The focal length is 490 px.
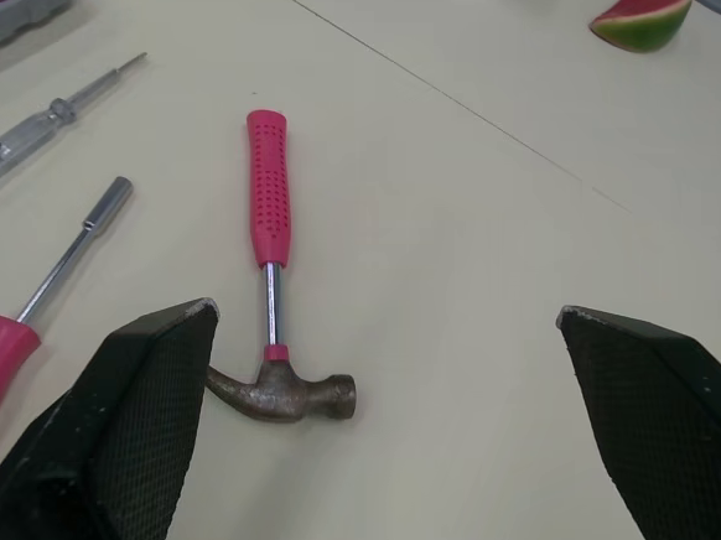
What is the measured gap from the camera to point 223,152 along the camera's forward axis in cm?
27.3

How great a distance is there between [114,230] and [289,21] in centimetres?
20.4

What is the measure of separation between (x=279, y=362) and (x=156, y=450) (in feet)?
0.467

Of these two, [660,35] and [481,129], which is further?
[660,35]

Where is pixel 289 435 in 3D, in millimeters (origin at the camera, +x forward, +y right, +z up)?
(210, -32, -73)

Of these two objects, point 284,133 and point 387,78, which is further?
point 387,78

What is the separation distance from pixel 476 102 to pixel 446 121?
0.040m

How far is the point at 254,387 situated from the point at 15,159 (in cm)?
16.3

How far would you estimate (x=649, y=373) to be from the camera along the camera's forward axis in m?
0.072

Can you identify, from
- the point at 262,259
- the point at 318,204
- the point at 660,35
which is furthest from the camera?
the point at 660,35

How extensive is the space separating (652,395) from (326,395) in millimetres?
153

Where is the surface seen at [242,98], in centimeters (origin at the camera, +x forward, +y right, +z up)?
(29.5, -7.2, 10.5)

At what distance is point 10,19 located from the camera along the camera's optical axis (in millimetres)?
261

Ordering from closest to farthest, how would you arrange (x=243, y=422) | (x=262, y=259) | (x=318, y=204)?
1. (x=243, y=422)
2. (x=262, y=259)
3. (x=318, y=204)

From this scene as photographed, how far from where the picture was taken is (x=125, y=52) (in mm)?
285

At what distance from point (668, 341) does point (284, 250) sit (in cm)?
19.1

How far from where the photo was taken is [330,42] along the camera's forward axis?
347 mm

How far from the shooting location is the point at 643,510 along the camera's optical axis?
0.243 ft

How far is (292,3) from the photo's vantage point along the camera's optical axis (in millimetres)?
354

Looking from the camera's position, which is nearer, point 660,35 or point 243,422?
point 243,422

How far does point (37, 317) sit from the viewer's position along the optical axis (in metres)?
0.203

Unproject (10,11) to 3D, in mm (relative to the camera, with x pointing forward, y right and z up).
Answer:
(258, -189, 139)

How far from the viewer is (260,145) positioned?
0.268 m
